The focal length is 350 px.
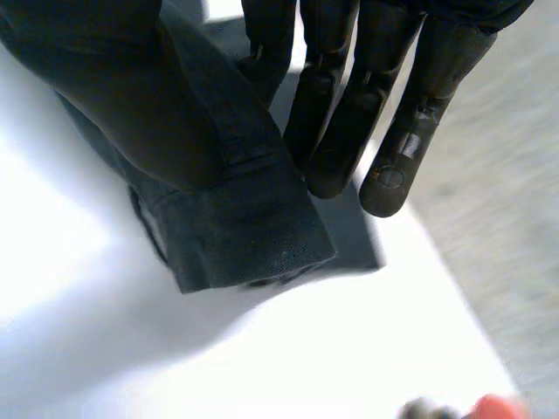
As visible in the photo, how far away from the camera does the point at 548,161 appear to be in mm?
482

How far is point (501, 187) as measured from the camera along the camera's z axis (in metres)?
0.52

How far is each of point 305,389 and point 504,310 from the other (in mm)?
407

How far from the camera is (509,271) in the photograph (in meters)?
0.52

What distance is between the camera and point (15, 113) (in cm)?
23.8

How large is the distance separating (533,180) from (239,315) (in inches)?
18.61

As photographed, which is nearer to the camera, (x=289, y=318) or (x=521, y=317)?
(x=289, y=318)

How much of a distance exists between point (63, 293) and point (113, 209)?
71 millimetres

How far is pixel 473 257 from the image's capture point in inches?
21.62

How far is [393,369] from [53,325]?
1.141 ft

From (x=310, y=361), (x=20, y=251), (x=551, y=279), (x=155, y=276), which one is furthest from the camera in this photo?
(x=551, y=279)

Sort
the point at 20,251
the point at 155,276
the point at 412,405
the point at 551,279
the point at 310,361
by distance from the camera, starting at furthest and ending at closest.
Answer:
the point at 551,279
the point at 412,405
the point at 310,361
the point at 155,276
the point at 20,251

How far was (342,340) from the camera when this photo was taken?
0.36 metres

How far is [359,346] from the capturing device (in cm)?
36.9

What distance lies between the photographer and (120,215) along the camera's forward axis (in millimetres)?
255

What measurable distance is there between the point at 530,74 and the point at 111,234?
576mm

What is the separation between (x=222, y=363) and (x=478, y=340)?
19.23 inches

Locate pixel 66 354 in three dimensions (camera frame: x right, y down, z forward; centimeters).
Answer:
(-11.7, 8.3, 19.0)

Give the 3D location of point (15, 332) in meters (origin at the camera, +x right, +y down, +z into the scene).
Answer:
(-0.138, 0.066, 0.180)

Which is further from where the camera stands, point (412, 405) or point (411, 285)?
point (411, 285)

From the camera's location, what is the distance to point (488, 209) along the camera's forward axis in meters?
0.53

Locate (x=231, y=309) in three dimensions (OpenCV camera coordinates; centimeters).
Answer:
(-3.7, 8.4, 28.0)

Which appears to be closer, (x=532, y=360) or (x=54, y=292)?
(x=54, y=292)
